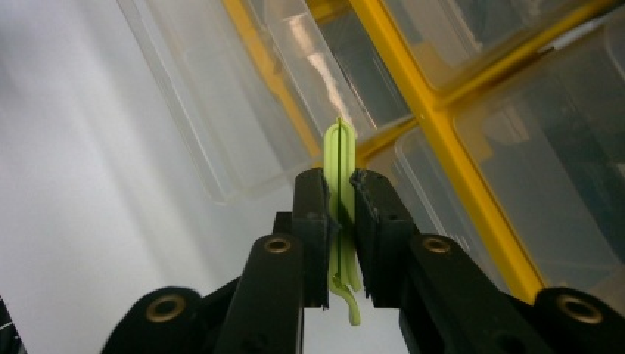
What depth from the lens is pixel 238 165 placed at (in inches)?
13.14

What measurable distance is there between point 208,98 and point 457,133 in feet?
0.903

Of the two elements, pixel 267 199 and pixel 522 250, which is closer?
pixel 522 250

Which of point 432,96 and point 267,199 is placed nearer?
point 432,96

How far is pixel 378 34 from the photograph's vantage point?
14.5 centimetres

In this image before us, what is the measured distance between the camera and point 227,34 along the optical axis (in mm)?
356

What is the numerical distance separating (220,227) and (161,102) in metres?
0.144

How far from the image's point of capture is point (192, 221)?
0.317 m

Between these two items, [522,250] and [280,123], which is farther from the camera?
[280,123]

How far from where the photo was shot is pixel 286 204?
33.5 centimetres

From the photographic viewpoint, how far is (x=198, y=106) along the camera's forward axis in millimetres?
337

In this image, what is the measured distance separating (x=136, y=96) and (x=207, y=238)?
0.163 meters

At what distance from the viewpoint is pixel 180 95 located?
0.336 metres

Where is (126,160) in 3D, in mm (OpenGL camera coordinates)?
(-184, 16, -316)

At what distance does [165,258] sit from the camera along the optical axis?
307 millimetres

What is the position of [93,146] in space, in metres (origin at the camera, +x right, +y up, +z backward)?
(-0.215, 0.029, -0.313)

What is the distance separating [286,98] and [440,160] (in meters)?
0.216

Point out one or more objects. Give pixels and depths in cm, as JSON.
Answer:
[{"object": "thin light-green clip", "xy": [339, 192], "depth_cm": 10.3}]
